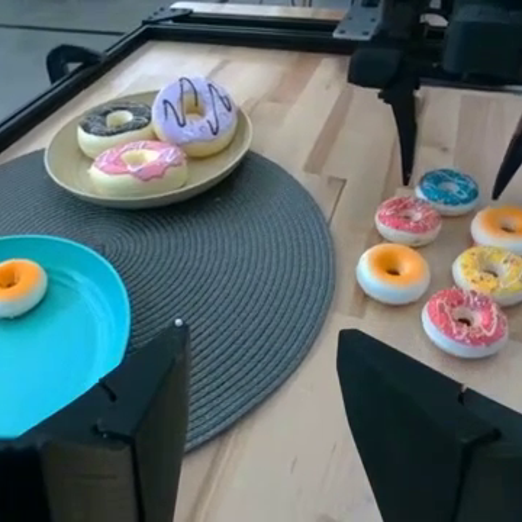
Which is closer to the robot gripper's fingertips: the beige plate located at (71,163), or the blue donut? blue donut
The blue donut stays where it is. Does the teal plate located at (71,311) need to be moved left or right to reach it? right
Picture-wise, is the teal plate located at (71,311) up or down from the beige plate located at (71,163)? down
fingertips past the teal plate located at (71,311) after moving the gripper 20 inches forward? (Y/N) Y.
